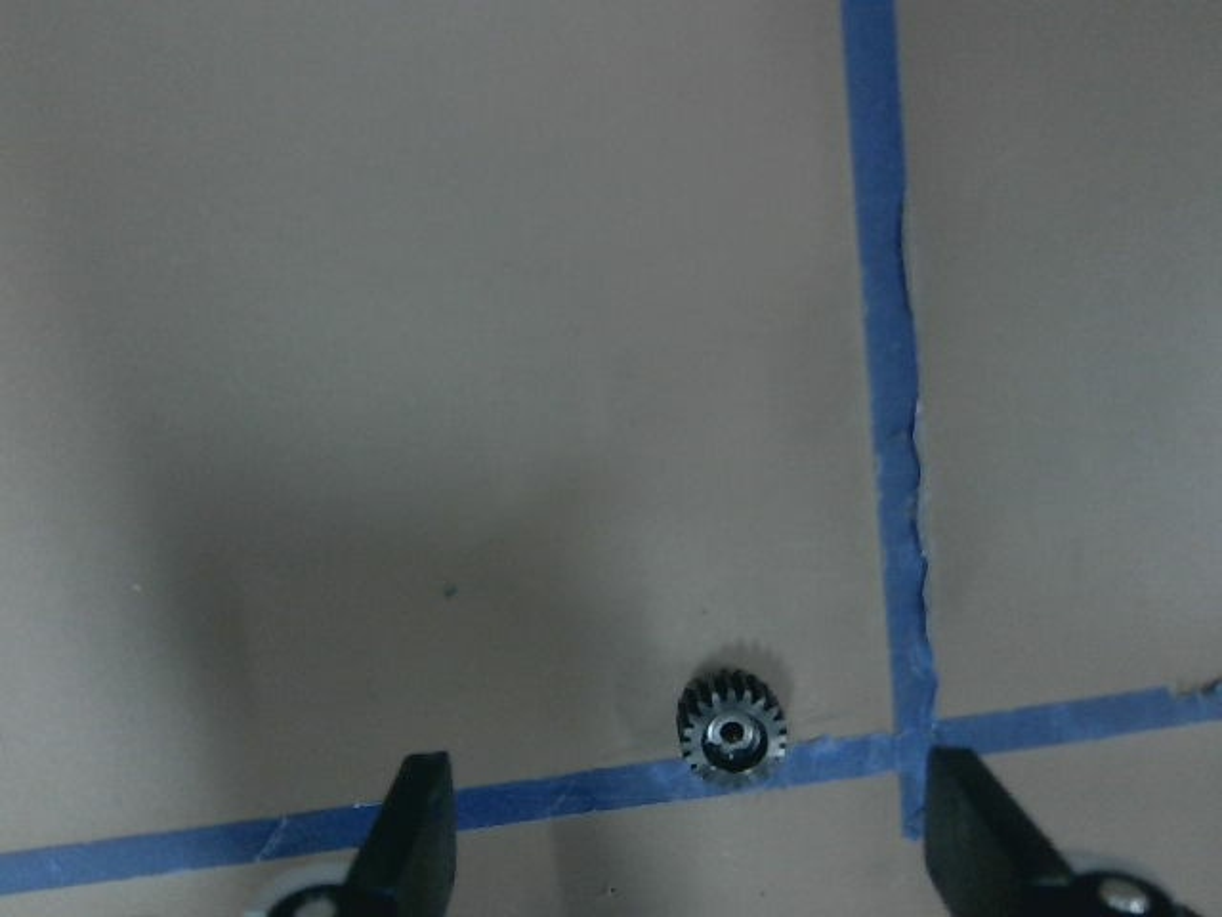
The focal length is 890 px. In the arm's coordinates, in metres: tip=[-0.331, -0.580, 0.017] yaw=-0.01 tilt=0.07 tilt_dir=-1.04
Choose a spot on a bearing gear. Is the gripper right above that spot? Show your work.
Bearing gear: pixel (730, 723)
Where the gripper would land: (674, 728)
Offset right in the picture ≈ 0.012 m
Offset up in the picture ≈ 0.000 m
Picture right, in the arm's axes = (cos(yaw), sin(yaw)) = (cos(-0.01), sin(-0.01)) = (1.000, -0.010)
Picture up, in the arm's axes = (-sin(yaw), cos(yaw)) = (0.010, 1.000)
Move = offset right * picture right + offset up * picture up = 0.012 * (1.000, -0.010) + 0.000 * (0.010, 1.000) = (0.012, 0.000) m
New position = tip + move = (-0.331, -0.580) + (0.012, 0.000) = (-0.319, -0.580) m
Distance to move = sqrt(0.012^2 + 0.000^2) = 0.012 m
Lined up (within 0.02 m)? 0.012 < 0.02, so yes
